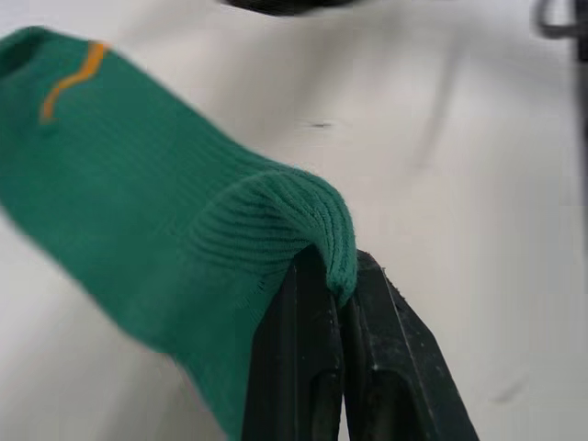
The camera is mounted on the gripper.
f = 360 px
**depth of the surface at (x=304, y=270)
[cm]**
7.2cm

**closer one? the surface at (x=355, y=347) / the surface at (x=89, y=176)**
the surface at (x=355, y=347)

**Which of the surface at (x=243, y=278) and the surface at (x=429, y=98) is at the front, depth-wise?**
the surface at (x=243, y=278)

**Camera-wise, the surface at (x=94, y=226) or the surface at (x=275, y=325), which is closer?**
the surface at (x=275, y=325)

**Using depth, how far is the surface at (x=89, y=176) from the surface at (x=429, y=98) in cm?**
20.5cm

